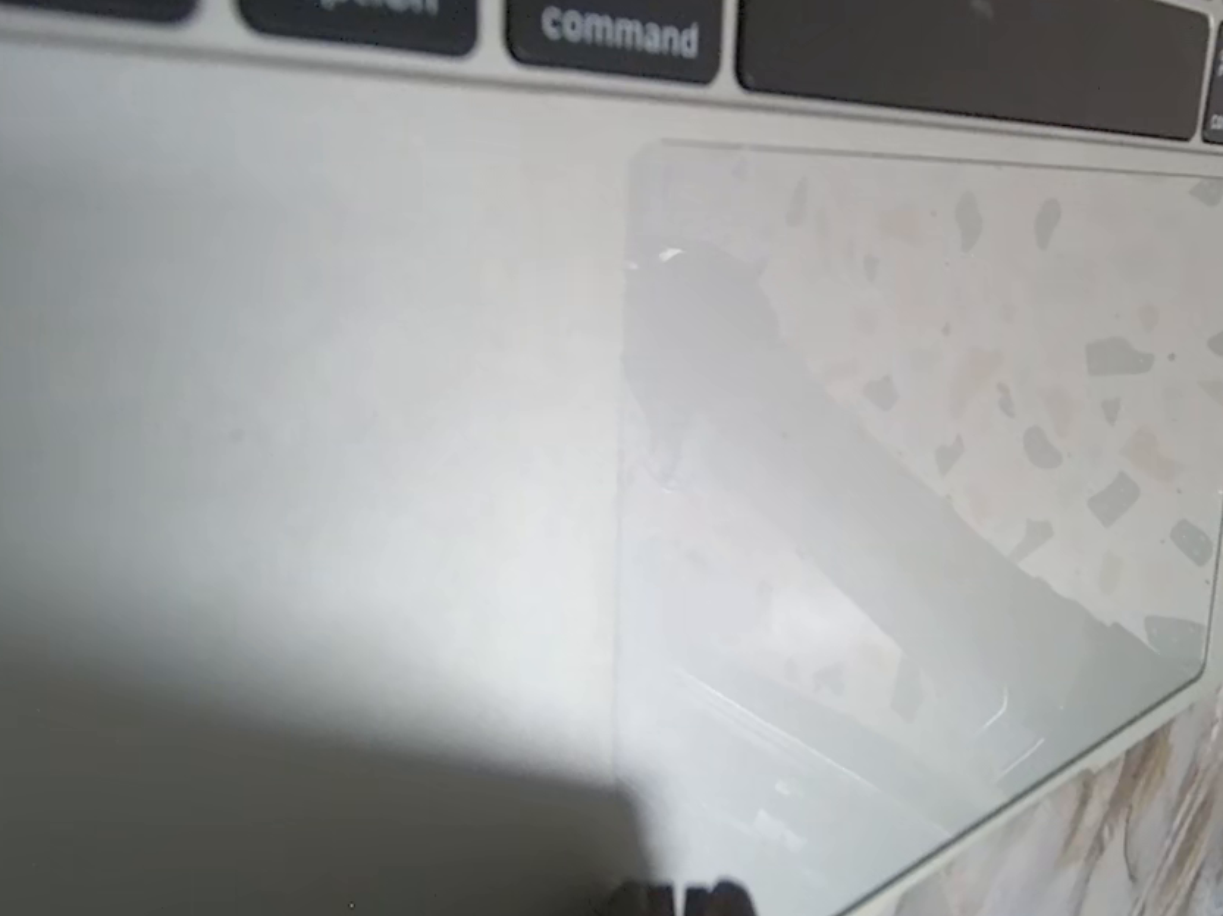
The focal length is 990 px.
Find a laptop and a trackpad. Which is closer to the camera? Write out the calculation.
Laptop: at (389, 99), depth ≈ 6.9 cm
Trackpad: at (937, 355), depth ≈ 11.8 cm
Comparison: 6.9 < 11.8
Answer: laptop
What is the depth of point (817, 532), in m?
0.11
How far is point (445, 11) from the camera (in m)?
0.07
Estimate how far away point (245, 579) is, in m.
0.07
